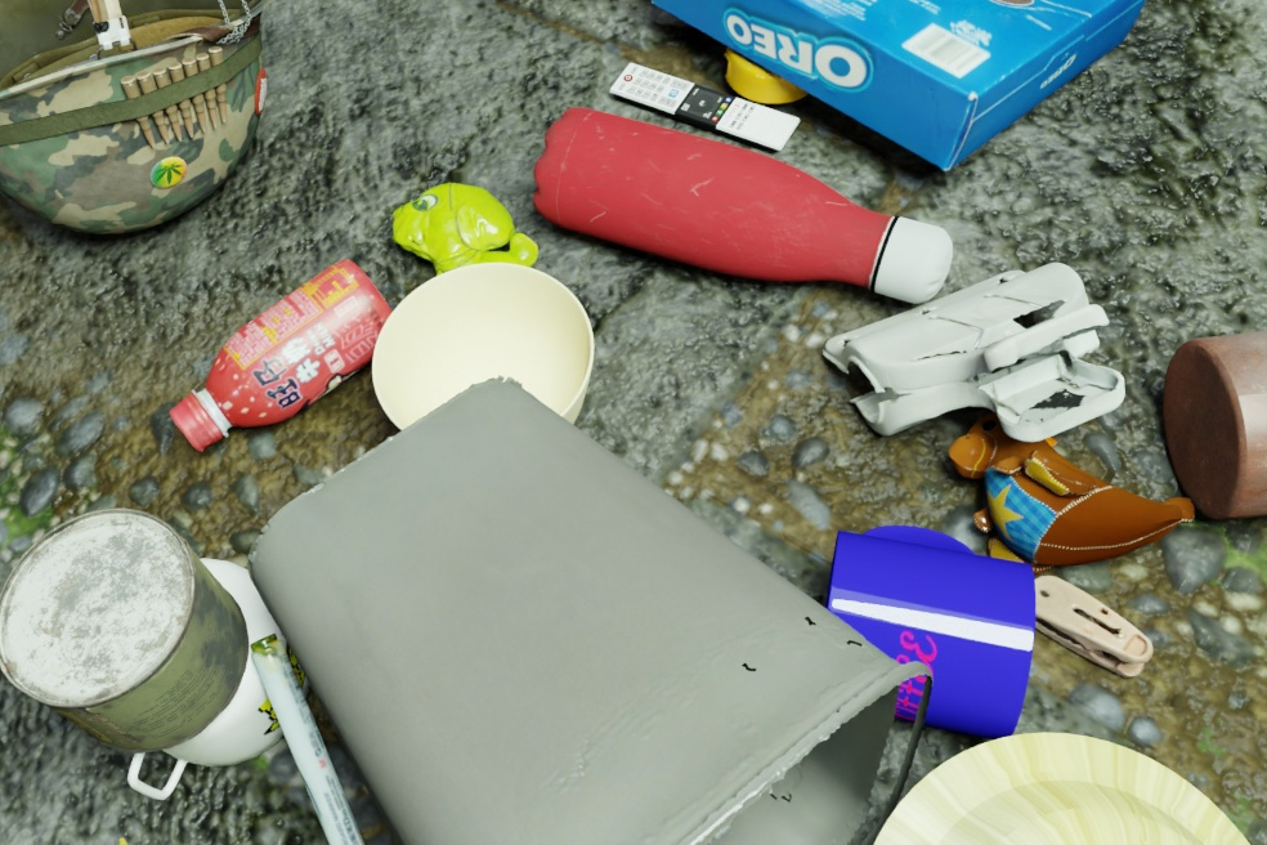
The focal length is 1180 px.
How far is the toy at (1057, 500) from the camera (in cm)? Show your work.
Edge pixels: (950, 446), (1162, 537)
True span ≈ 11.4 cm
Span in pixels = √((1162 − 950)² + (537 − 446)²) = 231 px
Depth = focal length × true span / span in pixels = 1180 × 11.4 / 231 = 58.2 cm
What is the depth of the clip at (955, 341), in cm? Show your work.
Edge pixels: (856, 409), (1106, 314)
True span ≈ 13.7 cm
Span in pixels = √((1106 − 856)² + (409 − 314)²) = 267 px
Depth = focal length × true span / span in pixels = 1180 × 13.7 / 267 = 60.5 cm
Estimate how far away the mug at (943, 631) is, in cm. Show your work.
Edge pixels: (932, 530), (932, 727)
True span ≈ 9.2 cm
Span in pixels = 727 − 530 = 197 px
Depth = focal length × true span / span in pixels = 1180 × 9.2 / 197 = 55.1 cm
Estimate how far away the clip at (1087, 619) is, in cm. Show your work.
Edge pixels: (1035, 587), (1152, 657)
True span ≈ 6.4 cm
Span in pixels = √((1152 − 1035)² + (657 − 587)²) = 136 px
Depth = focal length × true span / span in pixels = 1180 × 6.4 / 136 = 55.5 cm
